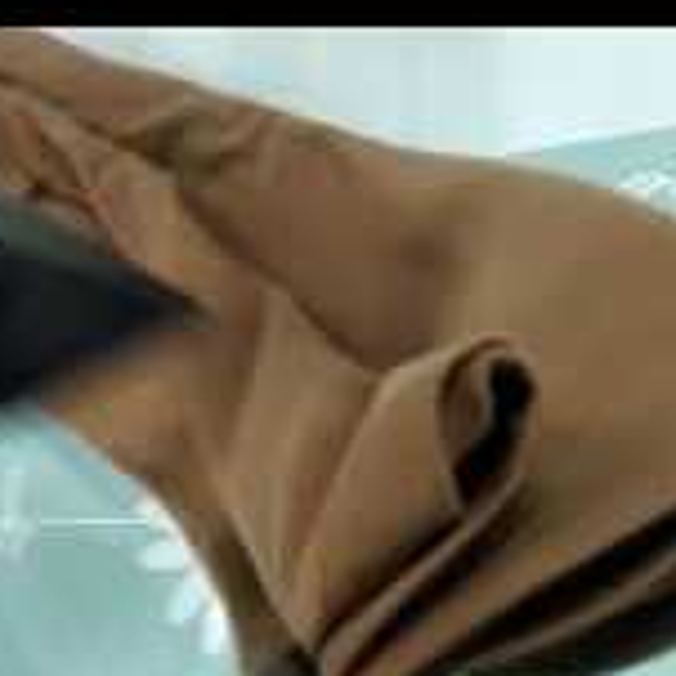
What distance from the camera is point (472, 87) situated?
1.283ft

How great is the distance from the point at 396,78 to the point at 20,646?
1.035 ft

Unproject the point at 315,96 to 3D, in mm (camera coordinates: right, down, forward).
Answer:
(-9, -95, 422)

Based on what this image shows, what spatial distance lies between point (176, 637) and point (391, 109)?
0.791 ft

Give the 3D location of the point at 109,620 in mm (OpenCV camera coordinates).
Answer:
(-105, 130, 461)

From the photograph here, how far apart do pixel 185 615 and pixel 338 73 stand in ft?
0.775

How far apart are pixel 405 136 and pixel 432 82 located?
0.021 metres

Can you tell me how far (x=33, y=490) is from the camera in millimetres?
484

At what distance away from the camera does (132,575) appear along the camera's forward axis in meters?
0.456

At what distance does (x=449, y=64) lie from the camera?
39.6 cm

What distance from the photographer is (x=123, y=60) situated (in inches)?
18.41

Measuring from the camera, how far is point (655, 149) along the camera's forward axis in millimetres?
358

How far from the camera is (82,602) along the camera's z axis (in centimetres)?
46.9

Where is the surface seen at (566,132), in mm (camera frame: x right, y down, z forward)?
(80, -72, 372)

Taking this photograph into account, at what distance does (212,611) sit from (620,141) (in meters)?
0.250

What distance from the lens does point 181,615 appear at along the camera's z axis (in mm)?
443

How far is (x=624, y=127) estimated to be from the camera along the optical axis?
363 mm

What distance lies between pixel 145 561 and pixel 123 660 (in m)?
0.049
